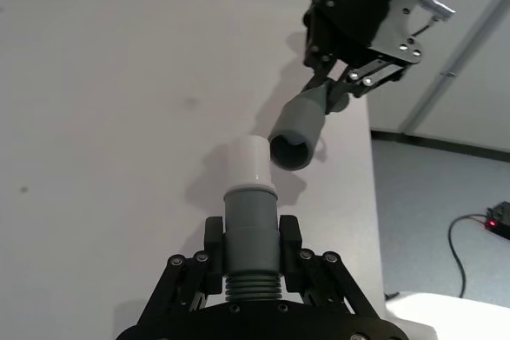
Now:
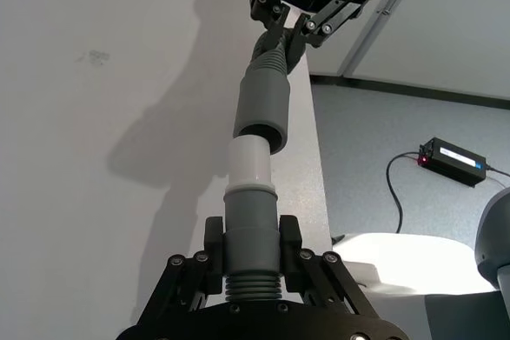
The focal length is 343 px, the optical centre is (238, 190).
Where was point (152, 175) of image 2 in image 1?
hidden
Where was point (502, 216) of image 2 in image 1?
out of view
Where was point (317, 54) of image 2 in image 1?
[378, 111]
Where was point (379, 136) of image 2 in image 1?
[441, 195]
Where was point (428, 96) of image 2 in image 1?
[498, 159]
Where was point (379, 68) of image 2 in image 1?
[442, 127]
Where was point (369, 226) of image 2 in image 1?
[427, 288]
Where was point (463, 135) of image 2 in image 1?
out of view
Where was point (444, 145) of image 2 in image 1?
out of view
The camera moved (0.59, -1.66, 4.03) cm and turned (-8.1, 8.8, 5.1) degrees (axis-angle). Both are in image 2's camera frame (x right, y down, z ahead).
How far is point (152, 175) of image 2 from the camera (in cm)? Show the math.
In image 1: hidden, so can't triangulate
Depth ≈ 27.4 cm
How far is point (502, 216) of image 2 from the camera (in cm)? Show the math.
In image 1: out of view, so can't triangulate
Depth ≈ 41.5 cm
